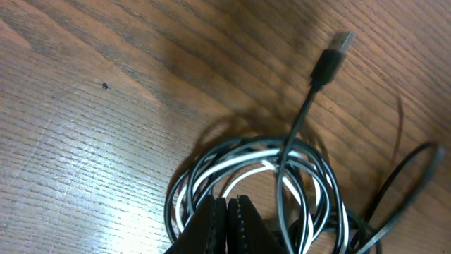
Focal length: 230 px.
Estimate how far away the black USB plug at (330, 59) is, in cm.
17.2
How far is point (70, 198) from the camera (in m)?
0.145
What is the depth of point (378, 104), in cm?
19.1
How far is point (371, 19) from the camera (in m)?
0.172
